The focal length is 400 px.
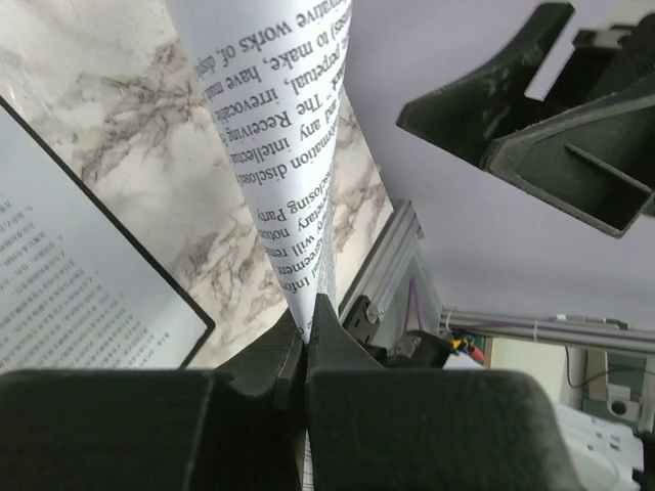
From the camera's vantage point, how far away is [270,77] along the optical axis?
0.064 meters

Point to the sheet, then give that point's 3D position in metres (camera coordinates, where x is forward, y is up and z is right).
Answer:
(292,153), at (0.073, 0.018, -0.007)

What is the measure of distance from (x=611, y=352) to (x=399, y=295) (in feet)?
1.260

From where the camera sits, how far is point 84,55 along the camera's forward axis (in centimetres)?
28.9

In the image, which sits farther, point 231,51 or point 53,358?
point 53,358

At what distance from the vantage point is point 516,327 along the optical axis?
0.762 metres

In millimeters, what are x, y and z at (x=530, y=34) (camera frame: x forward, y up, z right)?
(230, 126, 116)

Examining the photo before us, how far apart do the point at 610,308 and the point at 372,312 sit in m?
0.415

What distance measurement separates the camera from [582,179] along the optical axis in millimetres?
177

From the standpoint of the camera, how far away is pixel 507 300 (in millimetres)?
766

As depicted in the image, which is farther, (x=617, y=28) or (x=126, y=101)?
(x=126, y=101)

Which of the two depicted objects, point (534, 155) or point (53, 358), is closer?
point (534, 155)

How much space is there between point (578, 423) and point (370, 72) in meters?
0.489

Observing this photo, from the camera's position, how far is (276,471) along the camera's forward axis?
0.215ft

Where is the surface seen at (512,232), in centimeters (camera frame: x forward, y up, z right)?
(65.4, 2.9, 29.6)

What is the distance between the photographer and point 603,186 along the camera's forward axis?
18.2 centimetres

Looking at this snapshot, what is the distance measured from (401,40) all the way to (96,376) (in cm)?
56.1

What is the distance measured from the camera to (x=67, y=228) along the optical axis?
281 mm
